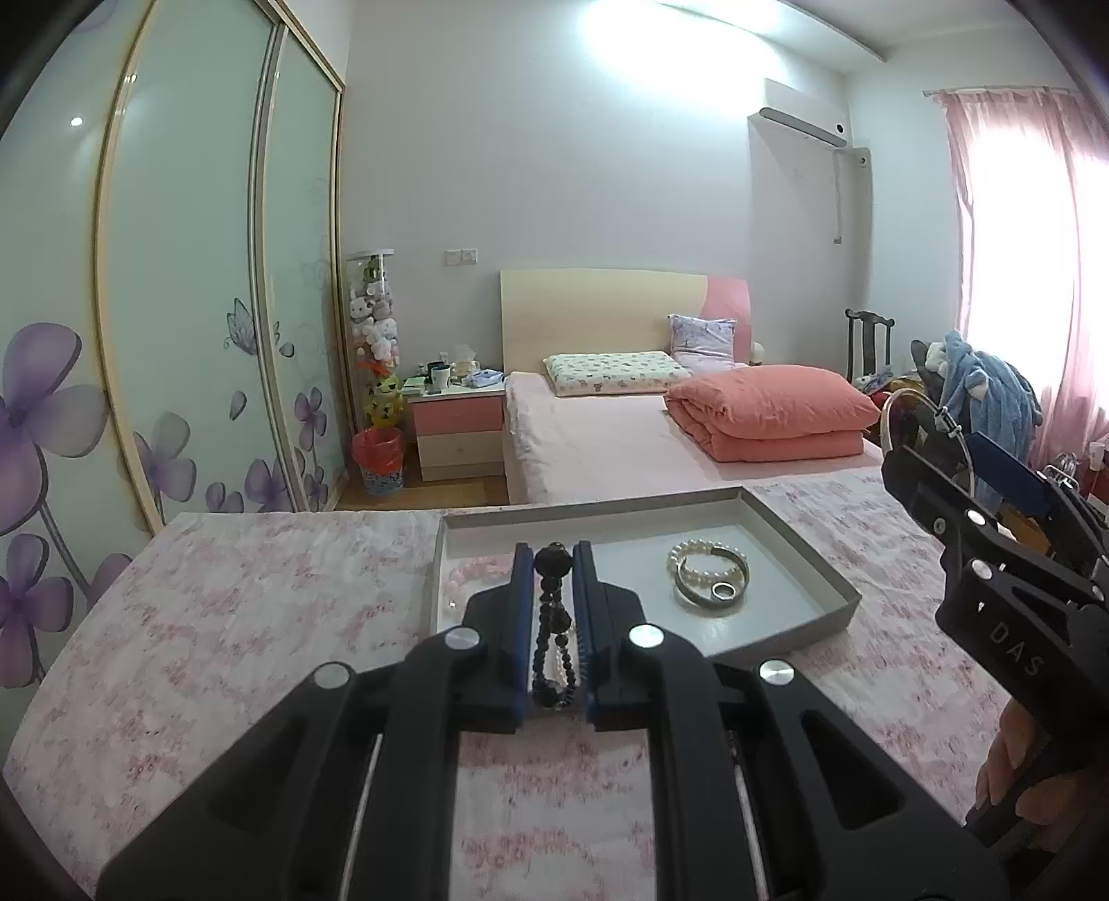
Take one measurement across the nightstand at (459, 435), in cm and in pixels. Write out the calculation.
Physical size: about 46.2 cm
Opposite edges: (455, 385), (464, 477)
Size in pixels = sqrt((464 - 455)^2 + (477 - 385)^2) = 92 px
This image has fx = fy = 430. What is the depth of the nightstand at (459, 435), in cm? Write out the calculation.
Depth = focal length * physical size / size in pixels = 430 * 46.2 / 92 = 215.9 cm
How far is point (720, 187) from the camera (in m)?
2.055
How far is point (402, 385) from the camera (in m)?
2.064
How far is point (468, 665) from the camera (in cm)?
6.9
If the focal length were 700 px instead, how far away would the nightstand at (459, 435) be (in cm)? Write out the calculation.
Depth = focal length * physical size / size in pixels = 700 * 46.2 / 92 = 351.5 cm
